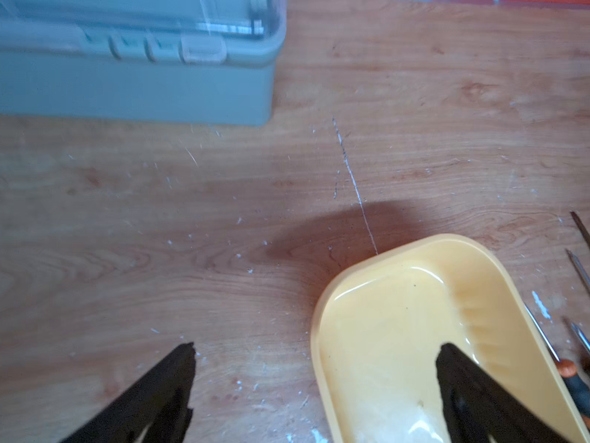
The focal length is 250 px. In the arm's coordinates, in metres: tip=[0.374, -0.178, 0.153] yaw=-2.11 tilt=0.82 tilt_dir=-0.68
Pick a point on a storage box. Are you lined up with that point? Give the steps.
Storage box: at (388, 325)
Where the gripper would land, going straight down: (289, 329)
Error right in the picture ≈ 0.092 m
Error up in the picture ≈ 0.002 m
Picture right, in the arm's axes = (cos(yaw), sin(yaw)) = (cos(-2.11), sin(-2.11)) = (-0.513, -0.858)
Picture up, in the arm's axes = (-sin(yaw), cos(yaw)) = (0.858, -0.513)
Move = error right × picture right + error up × picture up = 0.092 × (-0.513, -0.858) + 0.002 × (0.858, -0.513) = (-0.045, -0.080) m
New position = tip + move = (0.374, -0.178) + (-0.045, -0.080) = (0.329, -0.258) m
Distance to move = √((-0.045)² + (-0.080)²) = 0.092 m
Lined up (within 0.02 m)? 0.092 ≥ 0.02, so no
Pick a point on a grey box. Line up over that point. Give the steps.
Grey box: at (108, 76)
Where the gripper would land, going straight down: (289, 329)
Error right in the picture ≈ -0.148 m
Error up in the picture ≈ 0.174 m
Picture right, in the arm's axes = (cos(yaw), sin(yaw)) = (cos(-2.11), sin(-2.11)) = (-0.513, -0.858)
Picture up, in the arm's axes = (-sin(yaw), cos(yaw)) = (0.858, -0.513)
Move = error right × picture right + error up × picture up = -0.148 × (-0.513, -0.858) + 0.174 × (0.858, -0.513) = (0.225, 0.038) m
New position = tip + move = (0.374, -0.178) + (0.225, 0.038) = (0.599, -0.140) m
Distance to move = √(0.225² + 0.038²) = 0.228 m
Already lined up (within 0.02 m)? 0.228 ≥ 0.02, so no
